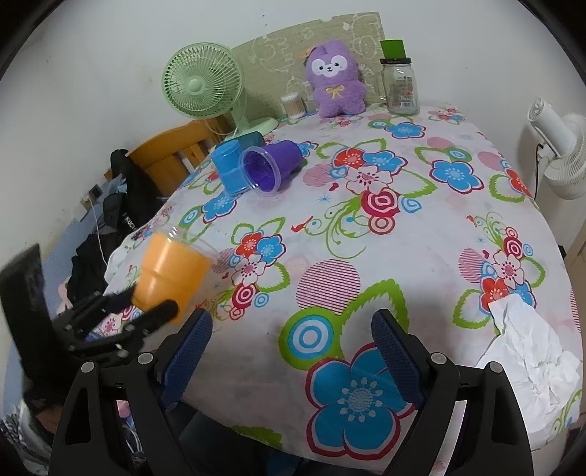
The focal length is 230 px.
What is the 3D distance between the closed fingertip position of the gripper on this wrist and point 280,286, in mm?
90

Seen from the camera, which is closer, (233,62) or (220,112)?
(233,62)

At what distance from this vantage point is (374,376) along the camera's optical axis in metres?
0.138

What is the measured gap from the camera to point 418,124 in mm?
358

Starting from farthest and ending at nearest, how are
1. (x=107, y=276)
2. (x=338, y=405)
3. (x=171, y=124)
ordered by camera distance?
(x=171, y=124) → (x=107, y=276) → (x=338, y=405)

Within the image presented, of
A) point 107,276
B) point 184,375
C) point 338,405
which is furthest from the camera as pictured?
point 107,276

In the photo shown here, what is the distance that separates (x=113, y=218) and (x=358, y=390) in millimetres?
1156

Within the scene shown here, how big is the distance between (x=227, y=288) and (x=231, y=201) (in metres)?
0.179

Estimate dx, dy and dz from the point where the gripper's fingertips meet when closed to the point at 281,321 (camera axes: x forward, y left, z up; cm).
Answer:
(6.4, 1.1, -2.7)

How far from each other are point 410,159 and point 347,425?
33.8 cm

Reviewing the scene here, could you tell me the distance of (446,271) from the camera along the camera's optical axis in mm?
167

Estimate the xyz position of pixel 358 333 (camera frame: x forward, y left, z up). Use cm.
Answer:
(16.4, -5.2, -6.5)

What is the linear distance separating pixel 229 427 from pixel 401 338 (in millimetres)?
159

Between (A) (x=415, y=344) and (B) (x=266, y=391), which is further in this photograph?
(B) (x=266, y=391)

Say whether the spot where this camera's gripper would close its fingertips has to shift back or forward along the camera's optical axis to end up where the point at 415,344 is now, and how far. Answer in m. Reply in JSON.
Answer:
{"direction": "back", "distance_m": 0.051}

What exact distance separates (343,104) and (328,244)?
1.396 ft

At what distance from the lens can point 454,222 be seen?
0.193 m

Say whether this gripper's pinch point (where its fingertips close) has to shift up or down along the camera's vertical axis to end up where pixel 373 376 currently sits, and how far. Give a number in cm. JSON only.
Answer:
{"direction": "down", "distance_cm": 5.5}

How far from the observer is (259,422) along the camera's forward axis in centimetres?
13.7

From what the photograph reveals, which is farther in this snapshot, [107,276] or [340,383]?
[107,276]

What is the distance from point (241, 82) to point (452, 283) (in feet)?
1.844

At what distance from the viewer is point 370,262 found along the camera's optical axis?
20.2cm

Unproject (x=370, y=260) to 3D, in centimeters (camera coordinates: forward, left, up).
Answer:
(20.3, -7.4, -1.0)

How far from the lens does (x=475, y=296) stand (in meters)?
0.141

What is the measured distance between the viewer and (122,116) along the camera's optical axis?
68.5 centimetres

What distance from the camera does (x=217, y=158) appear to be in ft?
1.066

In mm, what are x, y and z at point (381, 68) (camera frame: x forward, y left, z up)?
(423, -243, 493)
